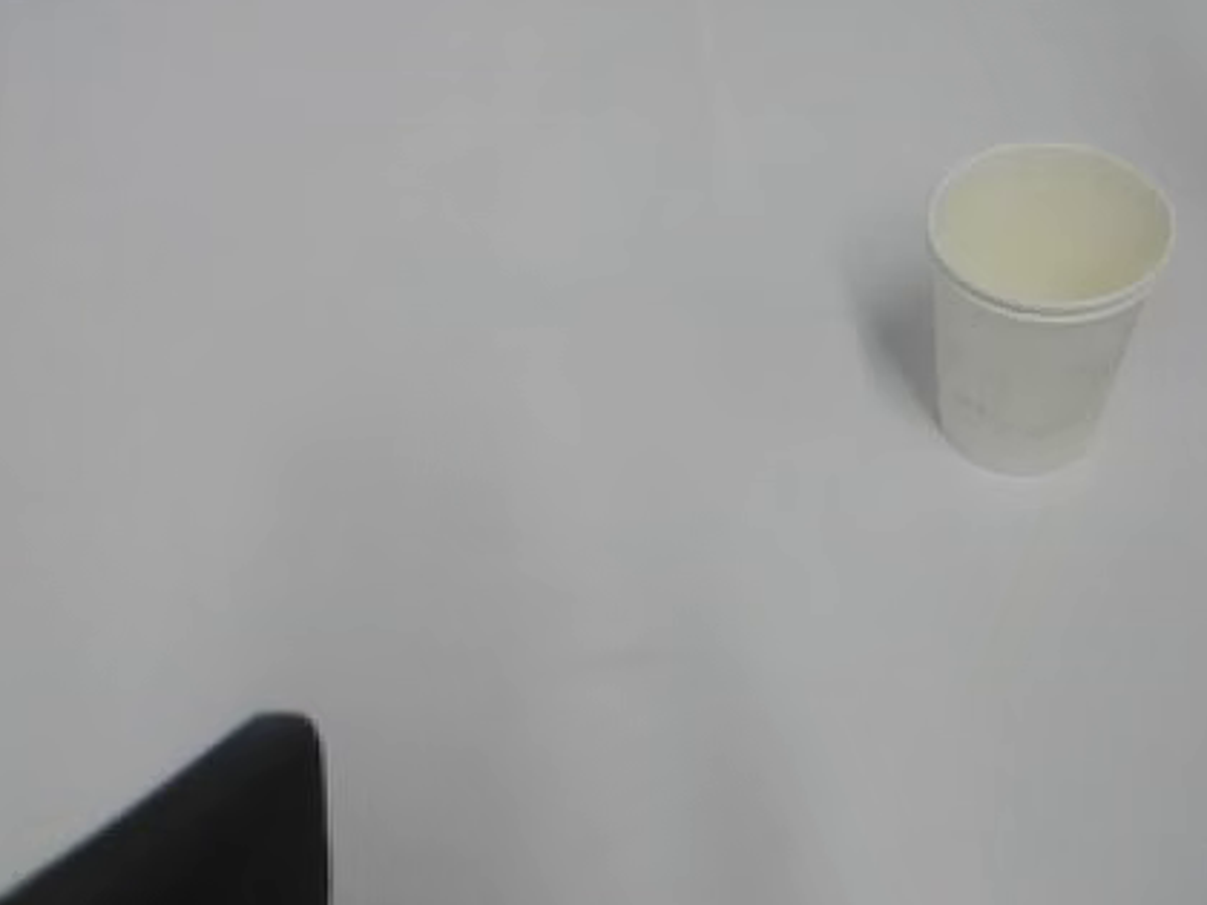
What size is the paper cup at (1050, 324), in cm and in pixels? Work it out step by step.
Physical span ≈ 10.0 cm
Edges: (1050, 145), (1050, 469)
Span in pixels = 469 - 145 = 324 px
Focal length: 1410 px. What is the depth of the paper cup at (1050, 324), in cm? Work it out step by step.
Distance = focal length * physical span / span in pixels = 1410 * 10.0 / 324 = 43.5 cm
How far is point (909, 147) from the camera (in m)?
0.57
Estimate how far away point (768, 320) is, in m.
0.50
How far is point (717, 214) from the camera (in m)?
0.54
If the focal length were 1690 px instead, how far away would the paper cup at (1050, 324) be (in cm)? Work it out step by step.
Distance = focal length * physical span / span in pixels = 1690 * 10.0 / 324 = 52.2 cm
